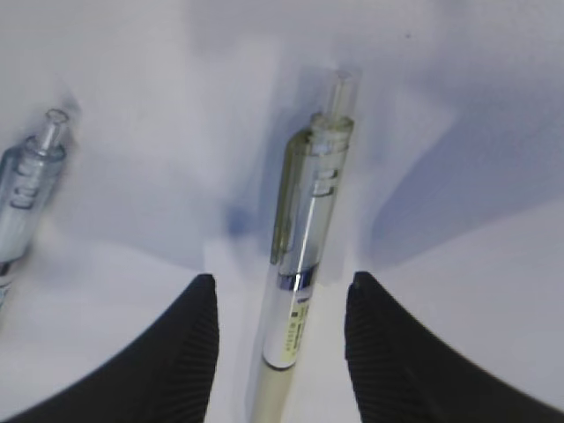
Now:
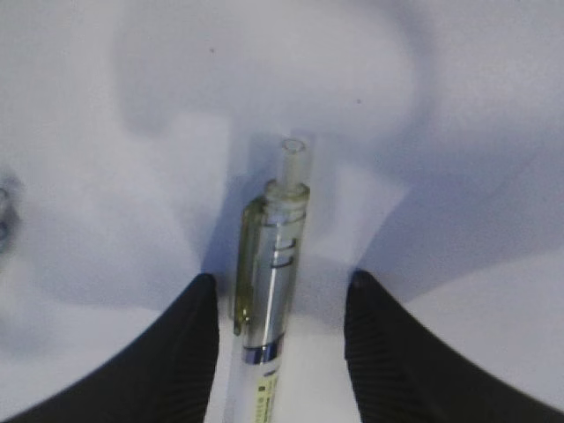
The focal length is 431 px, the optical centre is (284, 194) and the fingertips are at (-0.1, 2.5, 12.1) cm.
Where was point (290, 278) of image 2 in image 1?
[329, 208]
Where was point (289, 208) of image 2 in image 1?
[333, 138]
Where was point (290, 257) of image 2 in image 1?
[330, 187]
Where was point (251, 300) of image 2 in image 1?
[289, 230]
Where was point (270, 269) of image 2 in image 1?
[311, 198]
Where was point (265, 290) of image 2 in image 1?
[304, 218]
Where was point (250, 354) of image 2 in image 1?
[285, 281]
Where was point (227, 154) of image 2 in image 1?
[276, 84]
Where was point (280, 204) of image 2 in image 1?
[325, 134]
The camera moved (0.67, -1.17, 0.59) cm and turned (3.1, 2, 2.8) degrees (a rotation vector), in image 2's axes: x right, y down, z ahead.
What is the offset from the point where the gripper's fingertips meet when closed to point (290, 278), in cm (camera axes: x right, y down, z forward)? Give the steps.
Match in image 1: (329, 208)
Lens distortion: small
Without the rotation = (329, 208) rotated by (-3.1, -2, -2.8) degrees = (315, 229)
Parallax in y = 229 - 278 = -49 px
Pixels from centre = 229 - 194 = 35 px
Depth = (focal length * move down - pixels from centre * move ahead) / parallax = (431 * (-1.17) - 35 * 0.59) / (-49) = (-504.27 - 20.65) / (-49) = -524.92 / (-49) = 10.7 cm
Right of the camera = (x - centre x) * depth / focal length = (290 - 284) * 10.7 / 431 = 0.1 cm
Down from the camera = (y - centre y) * depth / focal length = (278 - 194) * 10.7 / 431 = 2.1 cm
From the fingertips = (right, down, depth) - fingertips = (0.1, 2.1, 10.7) - (-0.1, 2.5, 12.1) = (0.2, -0.4, -1.4) cm
If I closed now, would that point be between the fingertips? yes
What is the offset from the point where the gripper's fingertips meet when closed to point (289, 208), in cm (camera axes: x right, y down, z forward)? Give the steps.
Match in image 1: (333, 138)
Lens distortion: small
Without the rotation = (333, 138) rotated by (-3.1, -2, -2.8) degrees = (315, 160)
Parallax in y = 160 - 208 = -48 px
Pixels from centre = 160 - 194 = -34 px
Depth = (focal length * move down - pixels from centre * move ahead) / parallax = (431 * (-1.17) - (-34) * 0.59) / (-48) = (-504.27 - (-20.06)) / (-48) = -484.21 / (-48) = 10.1 cm
Right of the camera = (x - centre x) * depth / focal length = (289 - 284) * 10.1 / 431 = 0.1 cm
Down from the camera = (y - centre y) * depth / focal length = (208 - 194) * 10.1 / 431 = 0.3 cm
From the fingertips = (right, down, depth) - fingertips = (0.1, 0.3, 10.1) - (-0.1, 2.5, 12.1) = (0.2, -2.2, -2.0) cm
If I closed now, would that point be between the fingertips? no
